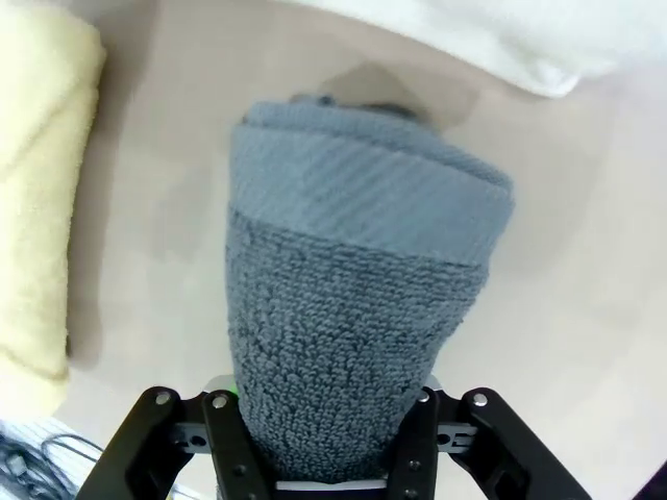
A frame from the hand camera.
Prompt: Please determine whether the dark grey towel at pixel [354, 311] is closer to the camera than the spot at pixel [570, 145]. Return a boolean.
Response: true

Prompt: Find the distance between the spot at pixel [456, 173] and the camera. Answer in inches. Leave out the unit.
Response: 3.1

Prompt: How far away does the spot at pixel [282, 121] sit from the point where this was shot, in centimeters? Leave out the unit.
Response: 8.0

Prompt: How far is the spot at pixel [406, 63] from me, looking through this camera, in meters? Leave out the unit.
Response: 0.142

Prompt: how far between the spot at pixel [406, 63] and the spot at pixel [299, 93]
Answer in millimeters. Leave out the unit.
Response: 47

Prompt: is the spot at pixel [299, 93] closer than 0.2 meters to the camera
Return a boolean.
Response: true

